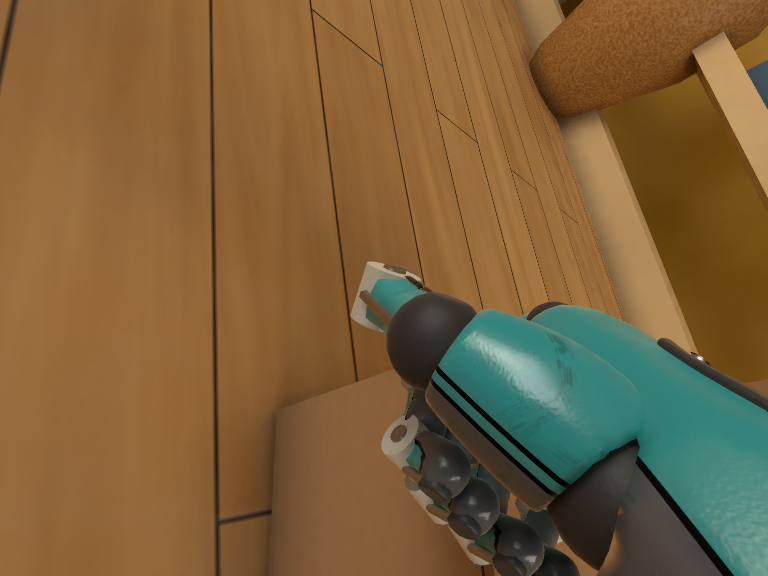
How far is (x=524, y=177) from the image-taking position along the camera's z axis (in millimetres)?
683

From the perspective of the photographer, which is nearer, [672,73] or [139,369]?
[139,369]

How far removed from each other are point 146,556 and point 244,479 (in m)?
0.045

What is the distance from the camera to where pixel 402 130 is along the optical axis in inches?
16.96

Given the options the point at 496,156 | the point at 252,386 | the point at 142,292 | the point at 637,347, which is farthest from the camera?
the point at 496,156

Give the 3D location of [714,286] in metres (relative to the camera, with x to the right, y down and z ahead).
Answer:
(0.860, -0.004, 1.200)

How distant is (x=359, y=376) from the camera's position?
10.77 inches

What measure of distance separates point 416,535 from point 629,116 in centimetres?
160.3

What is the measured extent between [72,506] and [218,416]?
0.059 metres

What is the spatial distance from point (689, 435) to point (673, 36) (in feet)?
3.347

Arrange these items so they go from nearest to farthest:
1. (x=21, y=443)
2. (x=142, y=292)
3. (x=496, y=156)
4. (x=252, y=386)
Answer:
1. (x=21, y=443)
2. (x=142, y=292)
3. (x=252, y=386)
4. (x=496, y=156)

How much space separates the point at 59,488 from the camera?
15.0 cm

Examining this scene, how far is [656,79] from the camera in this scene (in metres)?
0.892

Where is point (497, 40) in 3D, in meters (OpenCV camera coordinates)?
(0.213, -0.464, 0.865)

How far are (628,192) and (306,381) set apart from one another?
0.880 m

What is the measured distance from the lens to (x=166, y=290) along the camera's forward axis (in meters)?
0.201

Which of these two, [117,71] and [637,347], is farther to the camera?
[117,71]

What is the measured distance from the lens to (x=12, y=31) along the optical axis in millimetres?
190

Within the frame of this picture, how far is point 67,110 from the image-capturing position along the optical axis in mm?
196

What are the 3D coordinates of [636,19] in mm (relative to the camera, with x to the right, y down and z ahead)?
(454, -483, 830)

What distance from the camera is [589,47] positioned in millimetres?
893

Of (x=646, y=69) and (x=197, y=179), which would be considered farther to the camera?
(x=646, y=69)

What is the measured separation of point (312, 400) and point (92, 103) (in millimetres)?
164
